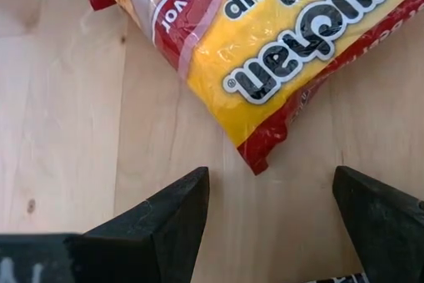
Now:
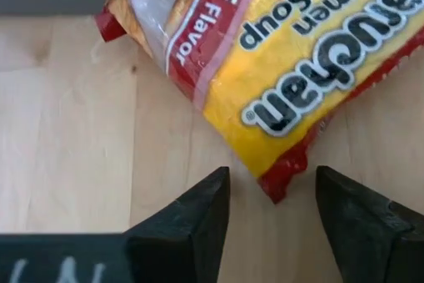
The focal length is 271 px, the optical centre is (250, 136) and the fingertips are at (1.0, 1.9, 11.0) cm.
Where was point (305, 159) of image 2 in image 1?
[284, 129]
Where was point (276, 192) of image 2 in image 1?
[257, 162]
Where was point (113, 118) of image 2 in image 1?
[101, 88]
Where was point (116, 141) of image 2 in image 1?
[103, 111]
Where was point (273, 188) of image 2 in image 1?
[254, 158]
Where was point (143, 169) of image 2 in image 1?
[130, 138]
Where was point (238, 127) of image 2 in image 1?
[219, 94]
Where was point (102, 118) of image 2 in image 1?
[89, 88]
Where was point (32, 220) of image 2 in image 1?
[20, 186]
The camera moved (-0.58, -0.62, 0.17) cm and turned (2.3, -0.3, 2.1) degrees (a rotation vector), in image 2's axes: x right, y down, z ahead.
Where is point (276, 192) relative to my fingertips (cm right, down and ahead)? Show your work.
In image 1: (257, 162)
Lens distortion: small
With the camera's turn undone = (257, 162) rotated by (-2.3, 0.3, -2.1) degrees = (260, 173)
Parallax in y = 173 - 192 = -19 px
Pixels from centre = 173 - 136 = 37 px
Depth = (focal length × move down - pixels from centre × move ahead) / parallax = (271 × (-0.62) - 37 × 0.17) / (-19) = (-168.02 - 6.29) / (-19) = -174.31 / (-19) = 9.2 cm
Right of the camera = (x - centre x) × depth / focal length = (276 - 250) × 9.2 / 271 = 0.9 cm
Down from the camera = (y - centre y) × depth / focal length = (192 - 136) × 9.2 / 271 = 1.9 cm
From the fingertips = (right, down, depth) - fingertips = (0.9, 1.9, 9.2) - (1.0, 1.9, 11.0) = (-0.1, 0.0, -1.8) cm
Between the fingers? yes
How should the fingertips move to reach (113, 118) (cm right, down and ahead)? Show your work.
In image 1: (101, 88)
Lens distortion: small, but the point shifts too little to triangulate reliably
Depth by eye ≈ 12.0 cm
Right of the camera = (x - centre x) × depth / focal length = (113 - 250) × 12.0 / 271 = -6.1 cm
Down from the camera = (y - centre y) × depth / focal length = (118 - 136) × 12.0 / 271 = -0.8 cm
From the fingertips = (right, down, depth) - fingertips = (-6.1, -0.8, 12.0) - (1.0, 1.9, 11.0) = (-7.1, -2.7, 1.0) cm
Between the fingers? no
